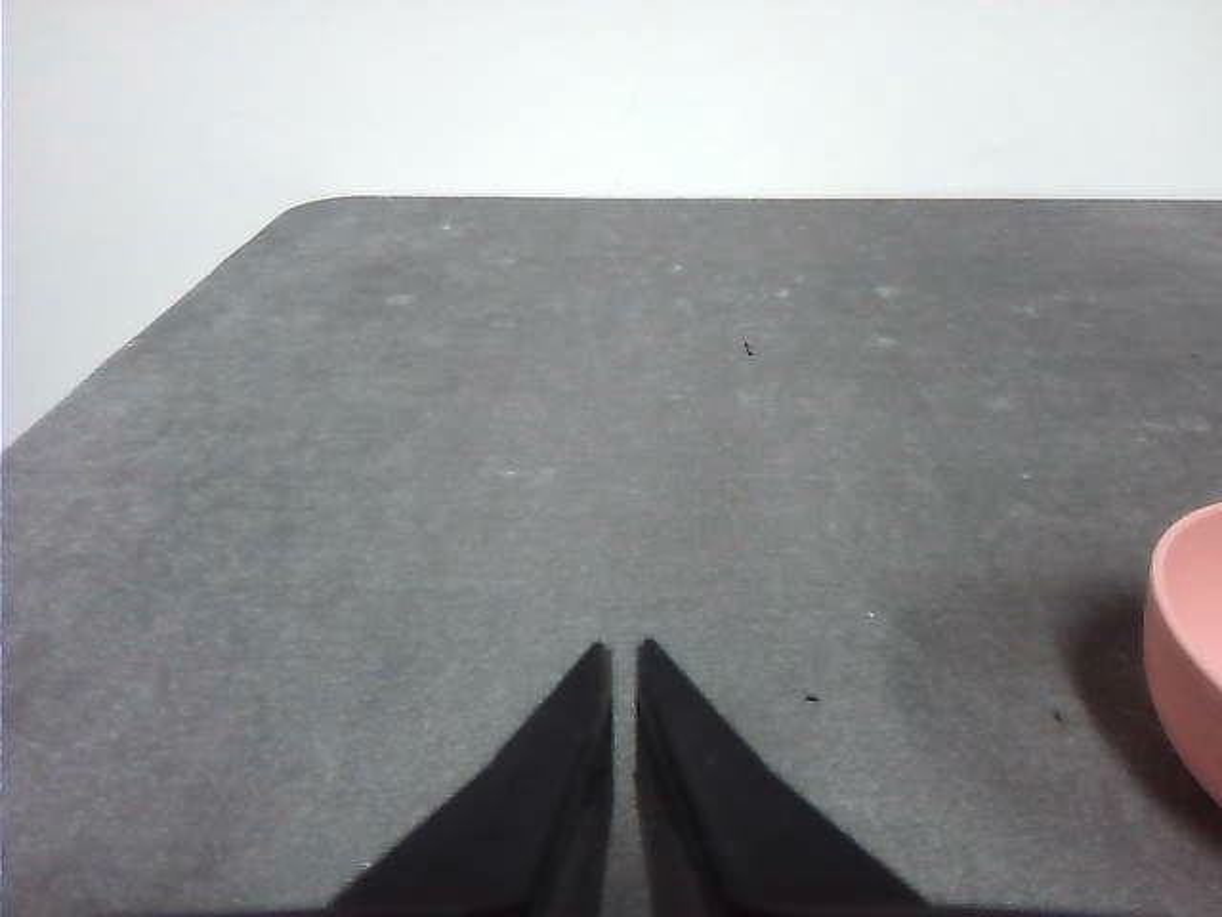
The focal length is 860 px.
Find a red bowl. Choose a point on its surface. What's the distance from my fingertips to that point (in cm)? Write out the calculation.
Where the fingertips would meet: at (632, 668), depth ≈ 12.3 cm
Red bowl: at (1188, 640), depth ≈ 21.1 cm
Forward = object depth − fingertip depth = 21.1 − 12.3 = 8.8 cm
Right of the fingertips ≈ 13.6 cm
Down from the fingertips ≈ 1.4 cm
Total distance = √(forward² + right² + down²) = √(8.8² + 13.6² + 1.4²) = 16.3 cm
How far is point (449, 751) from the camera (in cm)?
25.2
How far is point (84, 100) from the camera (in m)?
0.67
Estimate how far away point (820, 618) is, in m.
0.30
